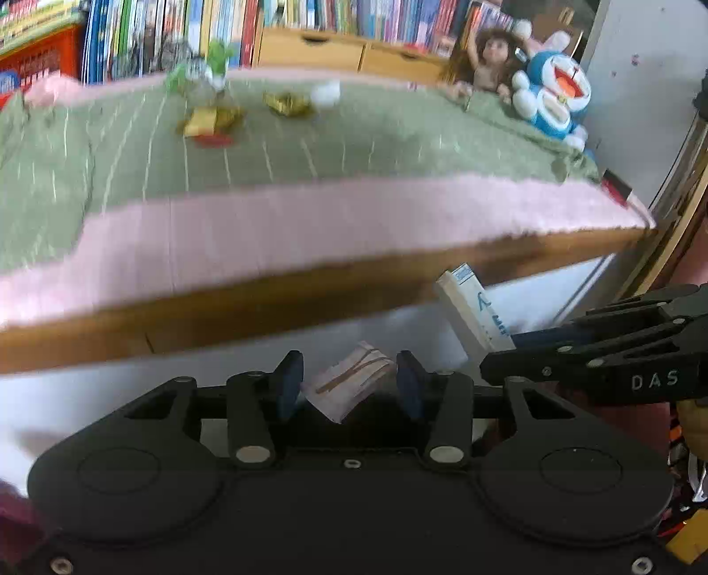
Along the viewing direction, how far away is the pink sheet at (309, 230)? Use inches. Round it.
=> 7 inches
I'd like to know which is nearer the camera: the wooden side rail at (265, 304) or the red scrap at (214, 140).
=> The wooden side rail
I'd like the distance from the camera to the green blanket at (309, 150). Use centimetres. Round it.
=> 26 centimetres
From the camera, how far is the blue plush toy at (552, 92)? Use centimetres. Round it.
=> 52 centimetres
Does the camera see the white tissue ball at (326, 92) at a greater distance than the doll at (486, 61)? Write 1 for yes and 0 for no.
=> 0
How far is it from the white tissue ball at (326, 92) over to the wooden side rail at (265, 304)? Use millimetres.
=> 299 millimetres
